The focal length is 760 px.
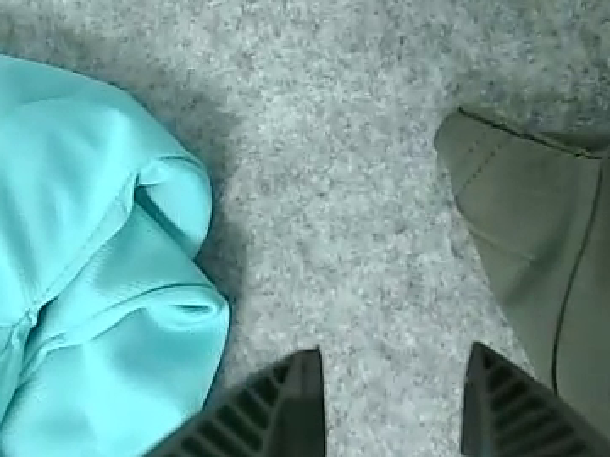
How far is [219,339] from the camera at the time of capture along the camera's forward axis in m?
0.226

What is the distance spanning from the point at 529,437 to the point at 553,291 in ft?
0.373

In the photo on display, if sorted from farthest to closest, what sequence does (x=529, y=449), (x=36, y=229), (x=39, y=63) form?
(x=39, y=63), (x=36, y=229), (x=529, y=449)

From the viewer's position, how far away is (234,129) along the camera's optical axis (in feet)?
0.785

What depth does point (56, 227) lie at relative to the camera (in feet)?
0.680

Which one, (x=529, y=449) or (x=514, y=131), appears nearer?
(x=529, y=449)

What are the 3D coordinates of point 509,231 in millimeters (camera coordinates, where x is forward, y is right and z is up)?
(223, 61, -1)

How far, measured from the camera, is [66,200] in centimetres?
20.8

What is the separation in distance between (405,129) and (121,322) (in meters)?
0.100

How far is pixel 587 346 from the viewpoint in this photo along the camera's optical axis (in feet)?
0.648

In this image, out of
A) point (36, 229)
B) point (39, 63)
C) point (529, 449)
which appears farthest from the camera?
point (39, 63)

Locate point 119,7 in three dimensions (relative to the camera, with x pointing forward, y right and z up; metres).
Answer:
(0.241, -0.056, 0.067)

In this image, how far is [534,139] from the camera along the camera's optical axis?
0.223 m

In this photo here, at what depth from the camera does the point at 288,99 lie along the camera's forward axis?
23.5 centimetres

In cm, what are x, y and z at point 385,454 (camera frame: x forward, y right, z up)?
(24.3, 2.6, -7.3)

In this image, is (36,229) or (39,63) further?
(39,63)

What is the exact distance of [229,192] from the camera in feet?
0.792

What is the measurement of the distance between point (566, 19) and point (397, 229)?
7.9cm

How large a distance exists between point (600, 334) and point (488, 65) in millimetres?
85

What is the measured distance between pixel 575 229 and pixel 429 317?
0.053 metres

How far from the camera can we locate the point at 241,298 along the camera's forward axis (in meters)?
0.244

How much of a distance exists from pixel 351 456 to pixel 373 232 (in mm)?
73

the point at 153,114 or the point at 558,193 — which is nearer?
the point at 558,193
